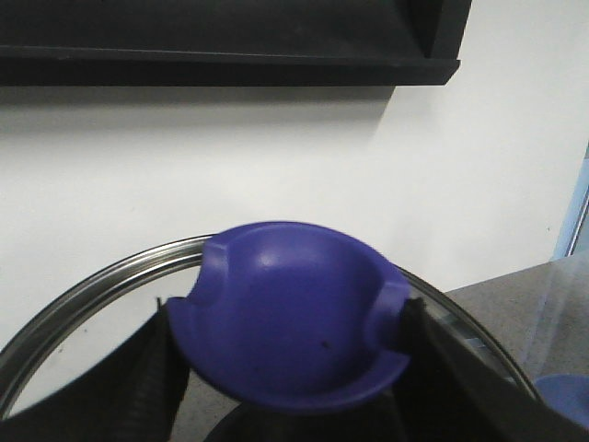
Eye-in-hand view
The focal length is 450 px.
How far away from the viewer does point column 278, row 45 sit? The distance between the lens and point column 278, row 45 is 334 mm.
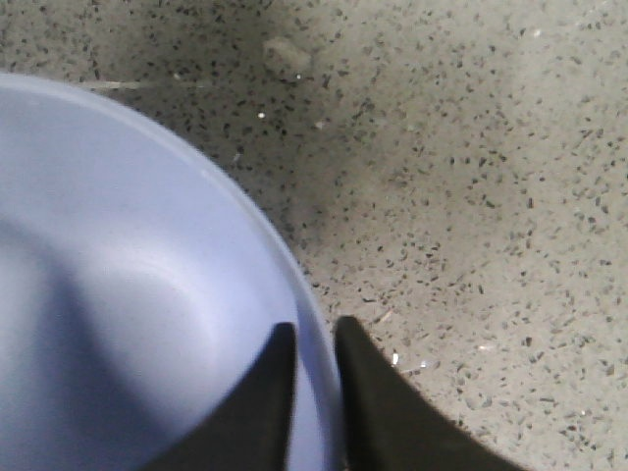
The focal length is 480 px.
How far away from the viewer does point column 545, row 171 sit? The distance between the lens and point column 545, row 171 is 161 mm.
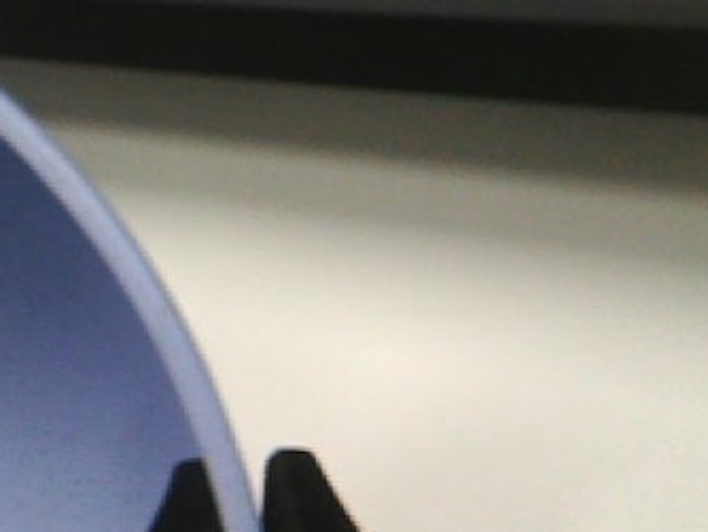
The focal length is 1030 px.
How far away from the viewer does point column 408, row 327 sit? The distance between the lens and point column 408, row 327 is 357 mm.
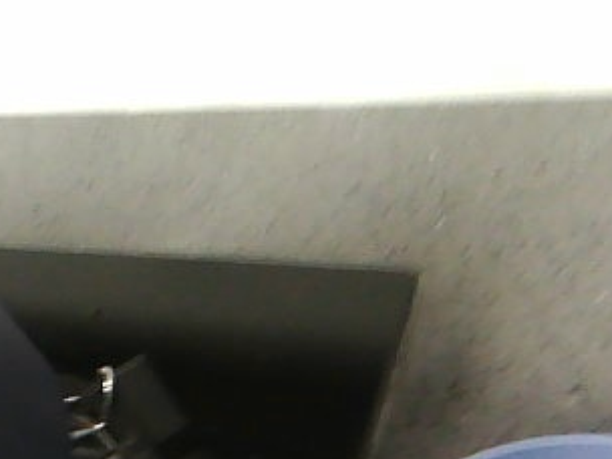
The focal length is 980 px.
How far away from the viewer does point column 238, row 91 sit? The distance between the lens and point column 238, row 91 is 552 mm.
